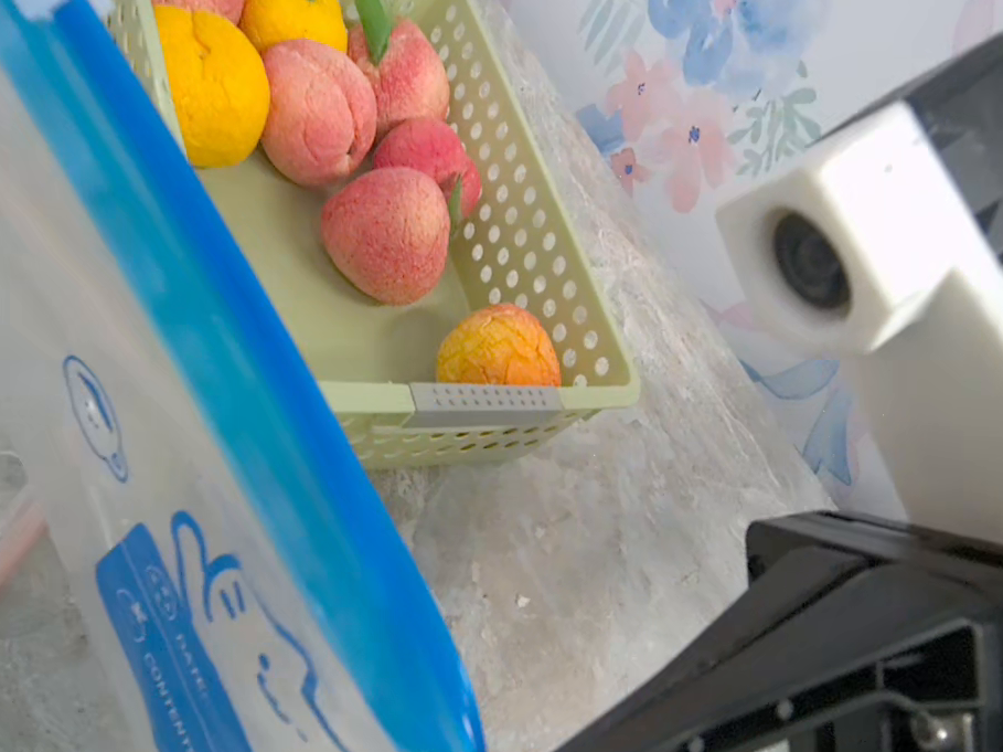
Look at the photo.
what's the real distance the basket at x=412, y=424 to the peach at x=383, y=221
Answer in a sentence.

From the basket at x=412, y=424 to the peach at x=383, y=221 it is 12.0 centimeters.

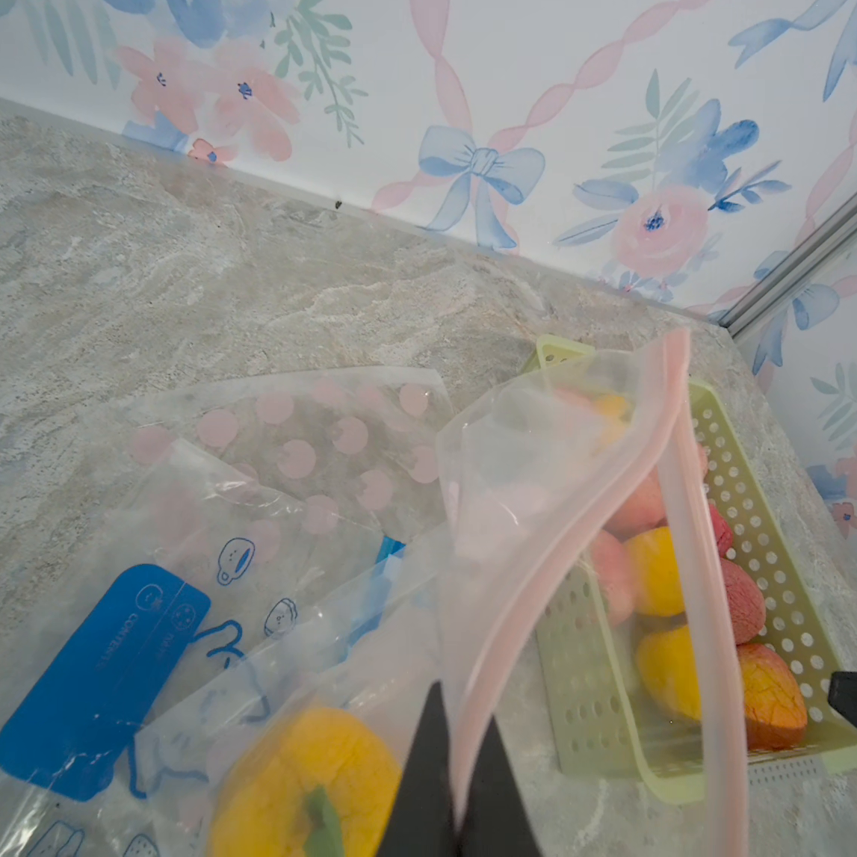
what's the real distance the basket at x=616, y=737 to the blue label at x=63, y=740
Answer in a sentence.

From the basket at x=616, y=737 to the blue label at x=63, y=740 it is 26.8 centimeters.

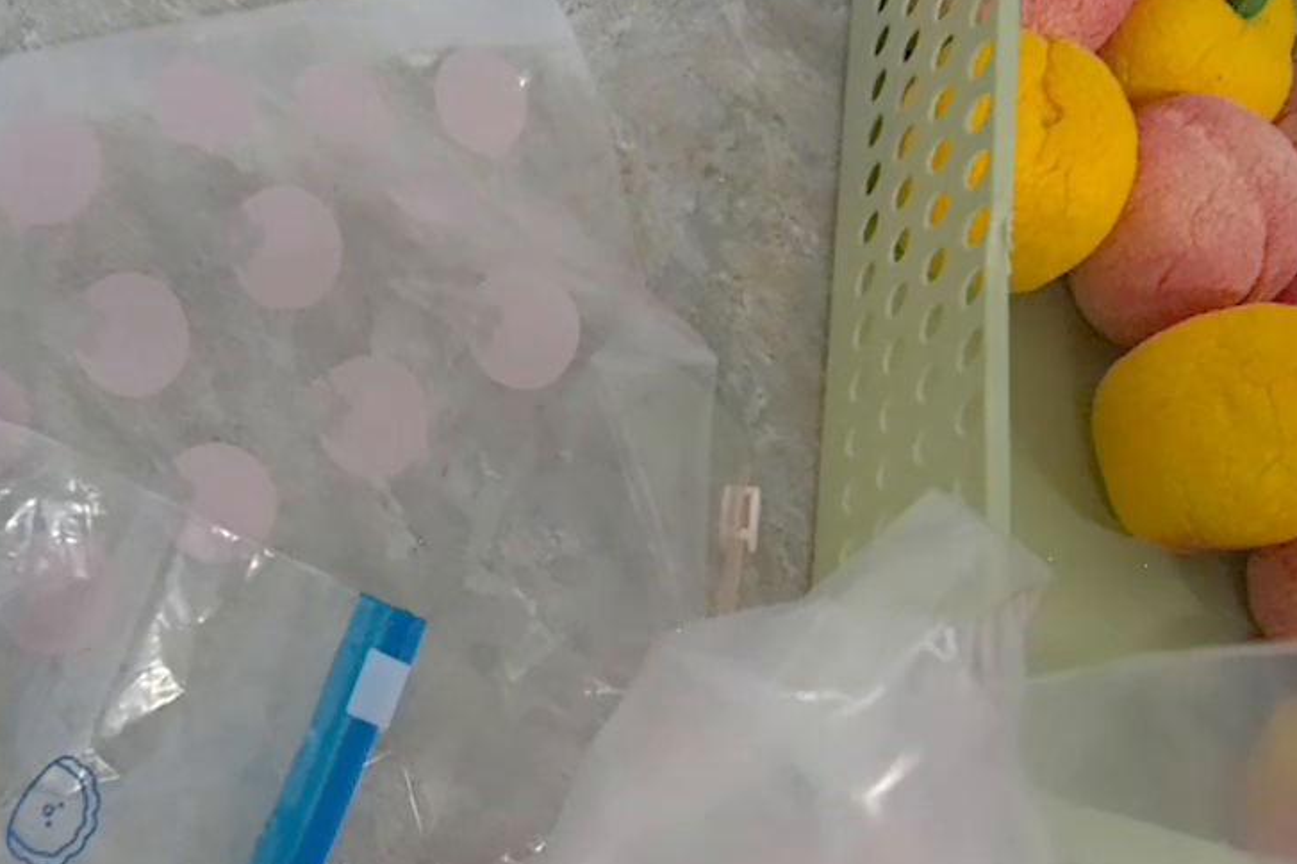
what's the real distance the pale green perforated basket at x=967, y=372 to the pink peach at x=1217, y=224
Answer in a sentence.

From the pale green perforated basket at x=967, y=372 to the pink peach at x=1217, y=224 it is 12.7 centimeters.

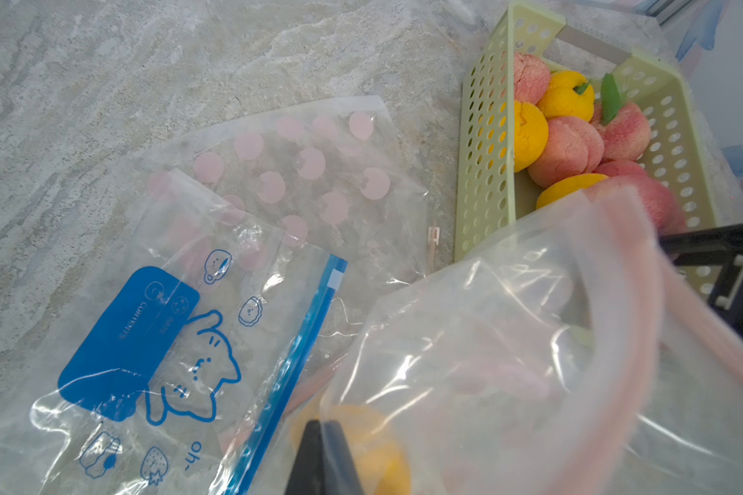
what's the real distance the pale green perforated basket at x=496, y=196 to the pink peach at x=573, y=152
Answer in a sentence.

From the pale green perforated basket at x=496, y=196 to the pink peach at x=573, y=152 it is 12.6 centimeters.

